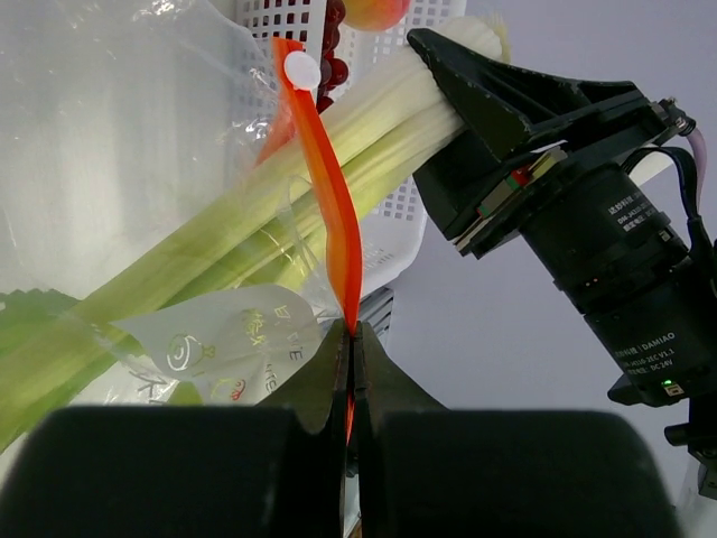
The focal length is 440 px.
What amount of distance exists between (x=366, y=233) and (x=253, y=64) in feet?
0.798

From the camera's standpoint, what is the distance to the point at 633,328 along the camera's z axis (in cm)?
19.5

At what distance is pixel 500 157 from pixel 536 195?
0.024 m

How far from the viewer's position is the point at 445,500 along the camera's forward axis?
30mm

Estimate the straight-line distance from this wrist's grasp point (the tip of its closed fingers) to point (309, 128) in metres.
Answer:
0.075

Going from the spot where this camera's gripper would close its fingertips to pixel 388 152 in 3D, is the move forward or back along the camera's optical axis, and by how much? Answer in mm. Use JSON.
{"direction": "forward", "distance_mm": 53}

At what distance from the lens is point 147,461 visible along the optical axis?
0.031m

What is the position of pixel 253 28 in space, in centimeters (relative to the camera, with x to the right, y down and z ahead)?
(-7.5, -17.3, 30.6)

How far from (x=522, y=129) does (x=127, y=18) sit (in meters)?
0.243

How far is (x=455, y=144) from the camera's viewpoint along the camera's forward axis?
0.761ft

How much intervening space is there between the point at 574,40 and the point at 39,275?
620 millimetres

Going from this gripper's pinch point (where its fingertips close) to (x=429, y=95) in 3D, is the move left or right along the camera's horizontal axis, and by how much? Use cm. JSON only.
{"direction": "right", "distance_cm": 3.4}

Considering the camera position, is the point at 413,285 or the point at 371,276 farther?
the point at 413,285

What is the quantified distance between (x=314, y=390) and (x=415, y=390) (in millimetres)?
20

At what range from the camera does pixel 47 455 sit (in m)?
0.031

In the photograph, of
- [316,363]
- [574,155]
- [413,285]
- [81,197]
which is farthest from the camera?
[413,285]

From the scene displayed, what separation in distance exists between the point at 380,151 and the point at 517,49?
492mm

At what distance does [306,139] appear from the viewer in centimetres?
16.0

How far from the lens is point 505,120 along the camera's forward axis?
0.181m

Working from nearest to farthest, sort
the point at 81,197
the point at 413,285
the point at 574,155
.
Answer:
1. the point at 574,155
2. the point at 81,197
3. the point at 413,285

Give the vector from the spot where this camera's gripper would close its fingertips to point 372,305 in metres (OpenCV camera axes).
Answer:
(0.023, 0.035, 0.592)

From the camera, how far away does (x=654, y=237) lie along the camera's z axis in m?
0.190

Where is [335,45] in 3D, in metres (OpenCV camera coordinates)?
(-0.019, -0.174, 0.331)

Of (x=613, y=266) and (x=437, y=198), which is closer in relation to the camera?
(x=613, y=266)

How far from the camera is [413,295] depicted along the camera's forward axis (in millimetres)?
781

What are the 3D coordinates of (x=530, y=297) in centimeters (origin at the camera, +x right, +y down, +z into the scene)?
(26.5, 3.8, 67.8)

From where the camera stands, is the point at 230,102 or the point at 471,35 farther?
the point at 230,102
